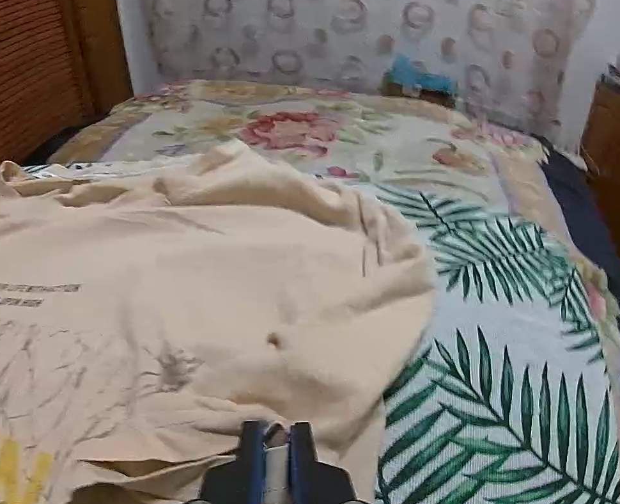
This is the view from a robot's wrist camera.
straight-line distance the surface at x=127, y=11 to the surface at x=312, y=104:
1.4 meters
foreground pick, the surface at x=322, y=111 vs the surface at x=124, y=38:
the surface at x=322, y=111
range the surface at x=124, y=38 to the surface at x=124, y=53:
0.1 meters
the surface at x=127, y=11 to the surface at x=406, y=158 depth separation:
0.7 meters
the surface at x=124, y=53 distance from lens:
1.8 meters
the surface at x=393, y=142-the surface at x=312, y=104 closer to camera:
the surface at x=393, y=142
distance the surface at x=406, y=158 to the surface at x=322, y=111:
0.3 meters
